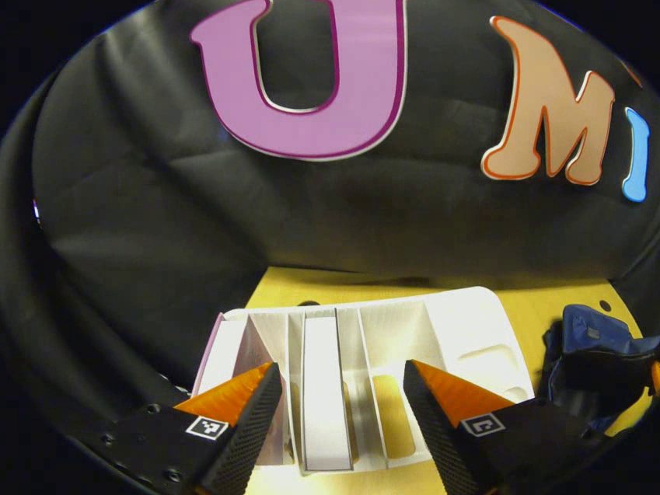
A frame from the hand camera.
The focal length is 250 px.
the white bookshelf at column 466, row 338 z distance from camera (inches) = 9
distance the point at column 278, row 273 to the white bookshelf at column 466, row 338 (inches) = 18
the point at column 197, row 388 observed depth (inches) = 5
